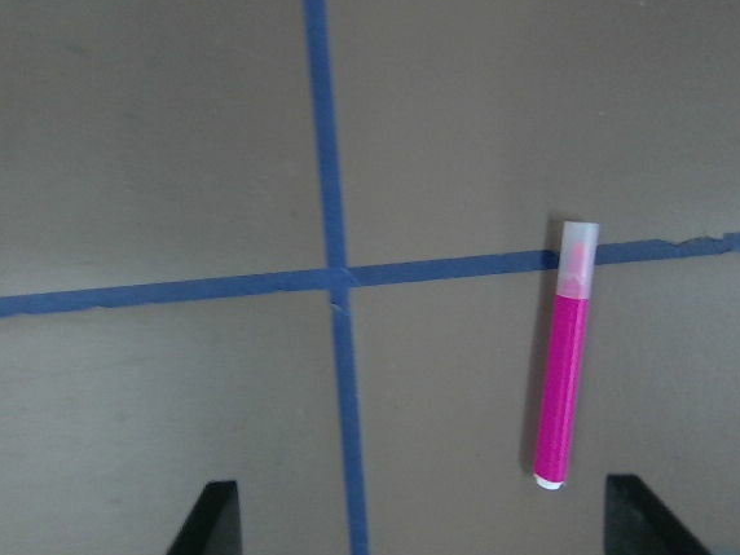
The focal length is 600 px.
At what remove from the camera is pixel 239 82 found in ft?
0.89

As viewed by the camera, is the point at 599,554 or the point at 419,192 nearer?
the point at 419,192

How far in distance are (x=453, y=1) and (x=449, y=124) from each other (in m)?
0.05

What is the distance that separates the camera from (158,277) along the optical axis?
0.937 ft

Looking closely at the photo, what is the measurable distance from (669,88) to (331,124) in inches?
6.14

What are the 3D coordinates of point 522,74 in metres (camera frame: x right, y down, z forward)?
(0.069, -0.092, 0.273)

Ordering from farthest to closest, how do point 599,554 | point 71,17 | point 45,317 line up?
point 599,554 > point 45,317 > point 71,17

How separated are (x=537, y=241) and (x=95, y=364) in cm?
22.1

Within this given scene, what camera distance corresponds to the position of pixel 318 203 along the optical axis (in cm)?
28.1

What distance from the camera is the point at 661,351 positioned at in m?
0.30

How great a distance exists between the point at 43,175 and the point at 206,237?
0.258 feet

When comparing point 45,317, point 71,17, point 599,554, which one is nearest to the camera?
point 71,17

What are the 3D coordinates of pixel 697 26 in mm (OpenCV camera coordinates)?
(149, -114, 270)

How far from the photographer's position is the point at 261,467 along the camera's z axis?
0.30m

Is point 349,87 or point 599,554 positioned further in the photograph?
point 599,554

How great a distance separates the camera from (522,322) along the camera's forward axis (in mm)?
292

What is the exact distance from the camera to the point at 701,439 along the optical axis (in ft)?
1.00

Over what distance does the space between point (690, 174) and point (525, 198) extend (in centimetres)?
7.8

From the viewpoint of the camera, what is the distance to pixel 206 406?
0.973ft

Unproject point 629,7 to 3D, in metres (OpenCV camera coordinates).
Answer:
(0.116, -0.122, 0.268)

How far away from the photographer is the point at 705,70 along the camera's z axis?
0.27 metres

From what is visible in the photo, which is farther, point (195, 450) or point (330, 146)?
point (195, 450)

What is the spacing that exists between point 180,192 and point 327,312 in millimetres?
89
